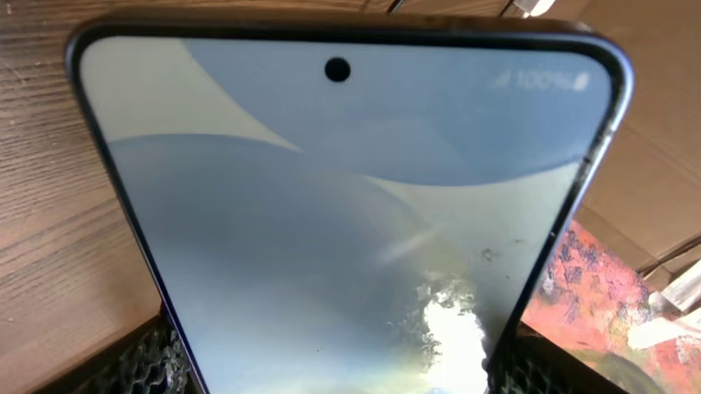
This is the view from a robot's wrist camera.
| the point at (x=695, y=290) z-depth | 76.0 cm |
| depth to the point at (x=242, y=169) | 6.2 cm |
| the point at (x=332, y=291) camera depth | 7.8 cm |
